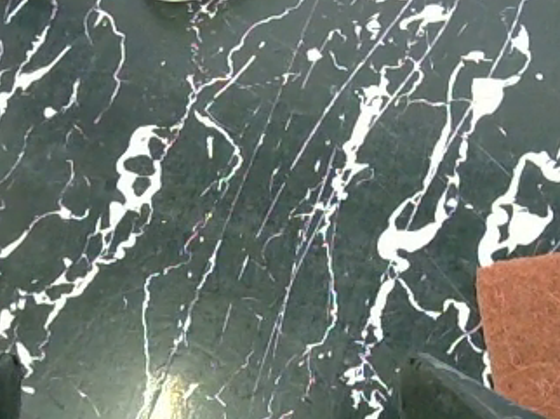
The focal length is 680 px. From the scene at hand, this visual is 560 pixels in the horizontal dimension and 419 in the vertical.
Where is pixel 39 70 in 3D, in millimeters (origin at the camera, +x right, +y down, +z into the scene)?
(-127, -73, 359)

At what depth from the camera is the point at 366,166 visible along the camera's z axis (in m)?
0.308

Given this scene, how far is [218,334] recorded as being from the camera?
0.291m

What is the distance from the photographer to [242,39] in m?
0.343

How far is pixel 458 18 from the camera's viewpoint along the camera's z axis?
327mm

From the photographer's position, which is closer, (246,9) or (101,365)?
(101,365)

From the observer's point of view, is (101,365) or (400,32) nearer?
(101,365)

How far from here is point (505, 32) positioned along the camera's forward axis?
12.61 inches

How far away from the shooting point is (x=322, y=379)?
0.908ft

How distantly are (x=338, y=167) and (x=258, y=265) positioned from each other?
0.056 metres

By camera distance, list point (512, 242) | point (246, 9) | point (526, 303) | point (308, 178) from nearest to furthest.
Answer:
point (526, 303) < point (512, 242) < point (308, 178) < point (246, 9)

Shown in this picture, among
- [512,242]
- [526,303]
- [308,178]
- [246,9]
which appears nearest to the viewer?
[526,303]

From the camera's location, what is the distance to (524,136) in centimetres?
30.1

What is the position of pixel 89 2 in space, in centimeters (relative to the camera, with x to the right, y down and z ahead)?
(-10.2, -11.0, 36.9)

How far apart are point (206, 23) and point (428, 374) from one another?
0.262 metres

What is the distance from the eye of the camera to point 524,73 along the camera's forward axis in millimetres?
311

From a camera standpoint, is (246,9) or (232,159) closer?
(232,159)

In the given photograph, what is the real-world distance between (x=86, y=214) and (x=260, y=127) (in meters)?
0.093

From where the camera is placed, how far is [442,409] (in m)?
0.120

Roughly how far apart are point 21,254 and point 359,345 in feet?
0.548

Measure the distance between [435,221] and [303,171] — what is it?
0.062m

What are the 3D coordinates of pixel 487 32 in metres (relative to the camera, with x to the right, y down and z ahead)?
(0.091, -0.078, 0.322)

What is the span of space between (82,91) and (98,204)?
0.065m
